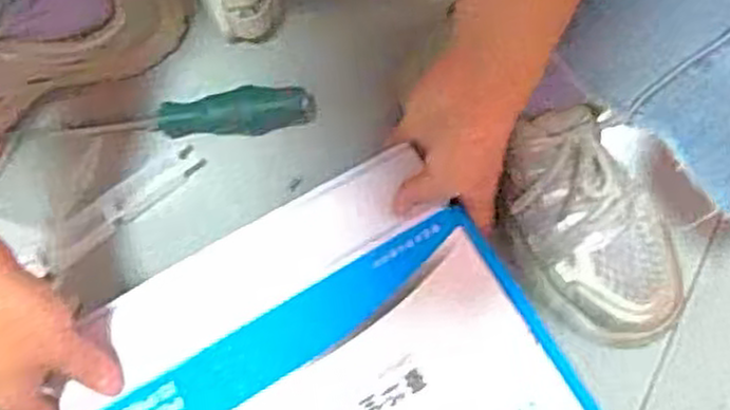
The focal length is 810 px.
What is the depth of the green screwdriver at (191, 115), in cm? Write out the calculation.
Edges: (37, 122), (314, 116)
True size across the view ≈ 19.4 cm
Size in pixels = √((314 − 37)² + (122 − 116)²) = 277 px
Depth = focal length × true size / size in pixels = 810 × 19.4 / 277 = 56.7 cm
